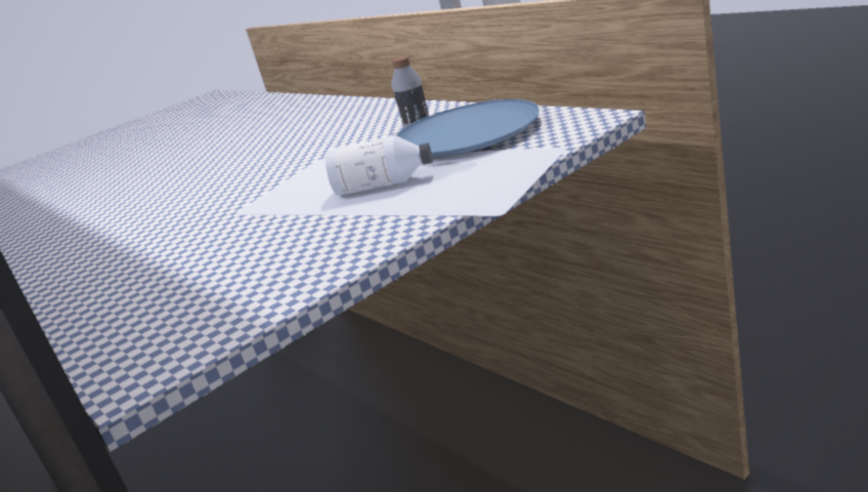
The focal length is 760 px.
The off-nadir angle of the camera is 66°.
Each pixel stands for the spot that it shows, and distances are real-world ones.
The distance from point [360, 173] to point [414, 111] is 29.2 centimetres.
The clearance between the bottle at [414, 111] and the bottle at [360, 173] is 21.8 centimetres.
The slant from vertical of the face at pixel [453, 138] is 90°.
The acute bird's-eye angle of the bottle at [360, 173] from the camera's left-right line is 4°.
